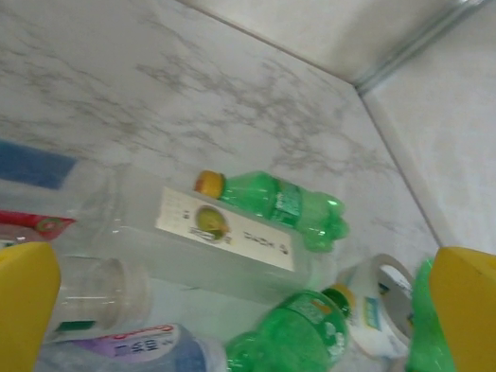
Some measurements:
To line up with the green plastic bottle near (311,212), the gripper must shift right.
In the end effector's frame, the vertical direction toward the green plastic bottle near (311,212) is down.
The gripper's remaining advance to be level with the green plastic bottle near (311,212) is 8.5 in.
